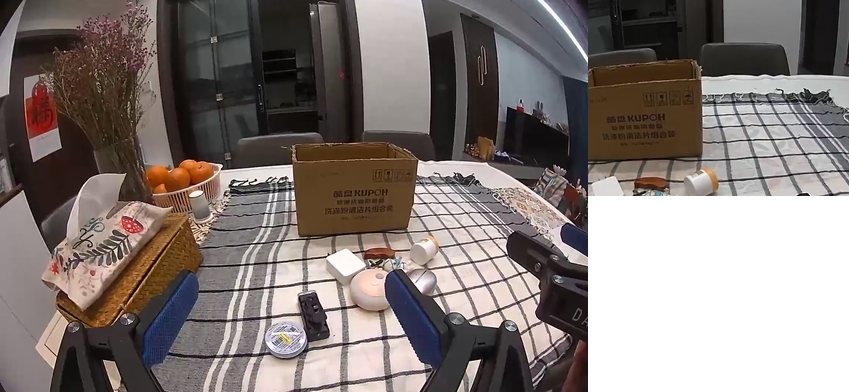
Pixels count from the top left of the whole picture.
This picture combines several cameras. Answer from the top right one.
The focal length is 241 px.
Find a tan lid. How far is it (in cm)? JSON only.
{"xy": [712, 179], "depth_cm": 34.8}
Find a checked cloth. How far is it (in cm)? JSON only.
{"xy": [765, 171], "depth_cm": 40.6}
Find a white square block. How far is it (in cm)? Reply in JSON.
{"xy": [608, 190], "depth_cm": 34.8}
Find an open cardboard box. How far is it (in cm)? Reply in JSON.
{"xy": [640, 116], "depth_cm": 39.9}
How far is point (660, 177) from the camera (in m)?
0.391
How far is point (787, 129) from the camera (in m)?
0.525
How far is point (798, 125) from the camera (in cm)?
53.8
